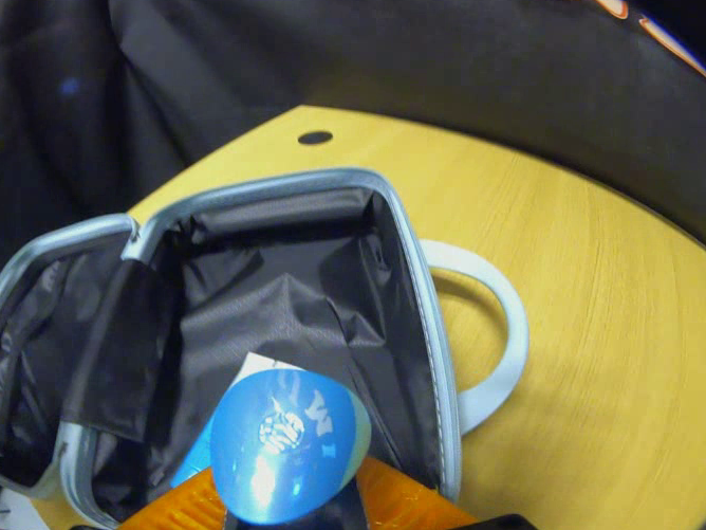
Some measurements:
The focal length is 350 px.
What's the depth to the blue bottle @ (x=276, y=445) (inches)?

3.0

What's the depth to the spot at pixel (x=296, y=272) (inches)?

12.1

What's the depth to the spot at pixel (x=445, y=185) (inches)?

16.5

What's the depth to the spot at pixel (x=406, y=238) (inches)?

9.6

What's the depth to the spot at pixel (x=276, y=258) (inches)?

12.7

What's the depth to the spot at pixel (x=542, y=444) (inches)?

7.6

